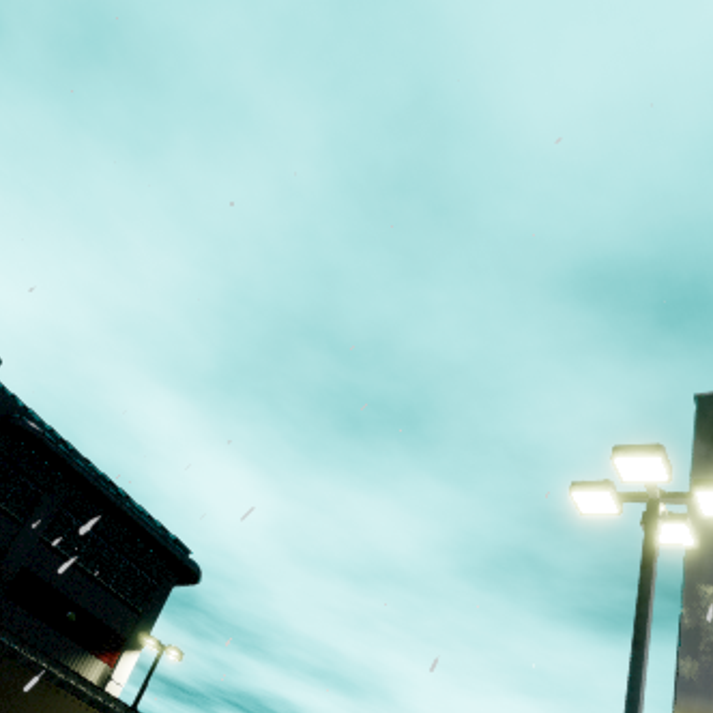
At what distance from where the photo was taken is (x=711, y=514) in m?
11.1

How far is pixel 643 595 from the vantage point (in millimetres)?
10230

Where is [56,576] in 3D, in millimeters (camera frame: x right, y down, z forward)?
(-13571, 10034, 28599)

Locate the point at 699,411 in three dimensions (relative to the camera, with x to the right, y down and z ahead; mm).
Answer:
(7423, 1378, 16347)

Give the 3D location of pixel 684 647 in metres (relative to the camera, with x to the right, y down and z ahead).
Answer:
(5.77, 5.34, 12.78)

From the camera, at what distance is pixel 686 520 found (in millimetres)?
11513

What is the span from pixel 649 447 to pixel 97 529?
88.5 ft

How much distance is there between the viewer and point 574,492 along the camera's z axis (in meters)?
11.8

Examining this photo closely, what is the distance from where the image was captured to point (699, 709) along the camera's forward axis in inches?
470

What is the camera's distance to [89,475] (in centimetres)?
2937

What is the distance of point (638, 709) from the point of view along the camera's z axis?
9133 millimetres

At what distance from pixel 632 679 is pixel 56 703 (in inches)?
293

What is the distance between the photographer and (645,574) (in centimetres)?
1045

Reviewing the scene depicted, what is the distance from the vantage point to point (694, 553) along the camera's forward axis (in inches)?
551
